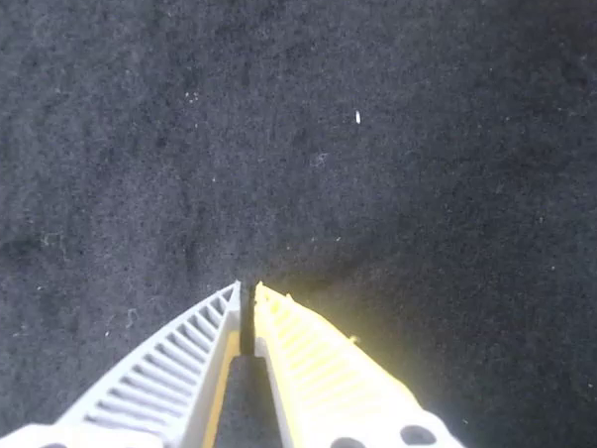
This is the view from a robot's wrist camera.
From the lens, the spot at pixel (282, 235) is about 13.7 centimeters away.
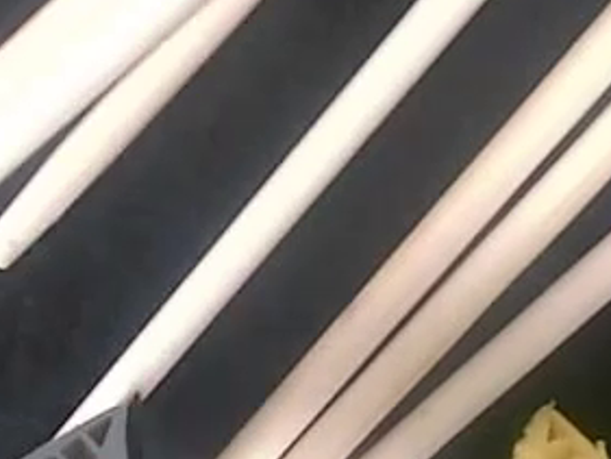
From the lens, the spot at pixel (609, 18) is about 11.6 centimeters away.
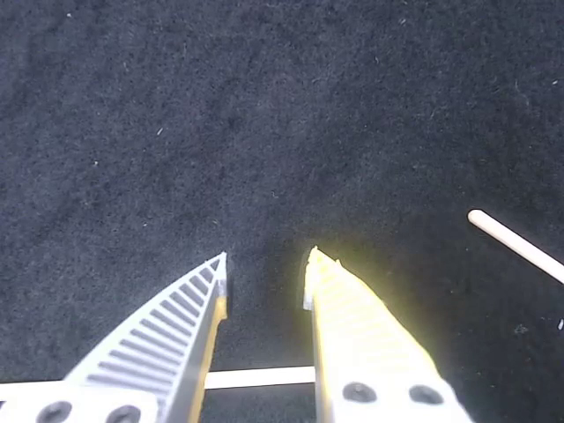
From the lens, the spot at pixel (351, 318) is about 9.8 centimeters away.
